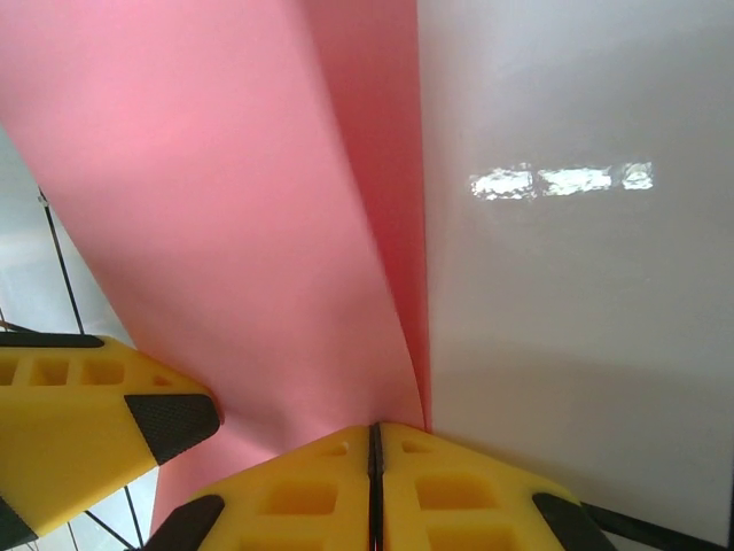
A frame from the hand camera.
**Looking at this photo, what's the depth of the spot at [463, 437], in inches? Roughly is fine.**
About 3 inches

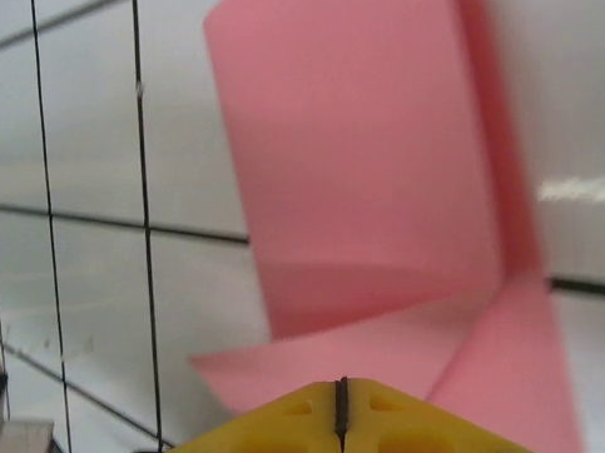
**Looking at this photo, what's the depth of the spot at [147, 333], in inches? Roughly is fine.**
About 9 inches

